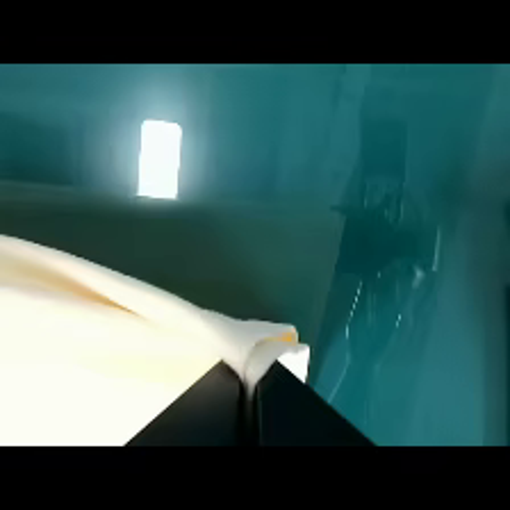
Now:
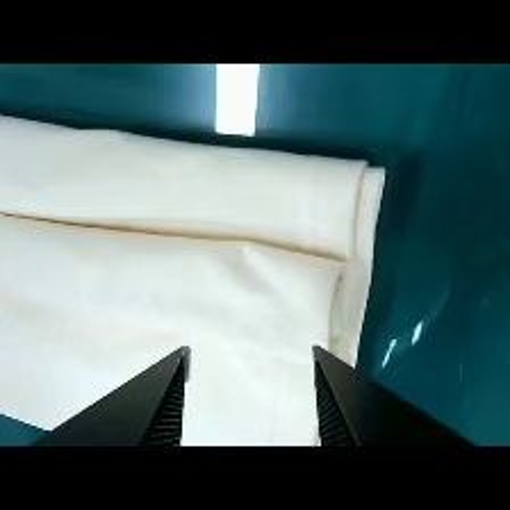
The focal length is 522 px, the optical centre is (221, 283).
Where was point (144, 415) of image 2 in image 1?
on the gripper
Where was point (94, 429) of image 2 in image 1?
on the gripper
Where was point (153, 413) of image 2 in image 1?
on the gripper
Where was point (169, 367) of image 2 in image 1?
on the gripper
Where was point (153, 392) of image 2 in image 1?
on the gripper
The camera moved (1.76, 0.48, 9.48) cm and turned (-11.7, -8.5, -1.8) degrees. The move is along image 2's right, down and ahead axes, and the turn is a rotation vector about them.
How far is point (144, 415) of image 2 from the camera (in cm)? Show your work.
Match in image 1: it moves with the camera, so can't triangulate
Depth by eye: about 11.8 cm
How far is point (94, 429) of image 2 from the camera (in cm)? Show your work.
Match in image 1: it moves with the camera, so can't triangulate
Depth by eye: about 10.8 cm
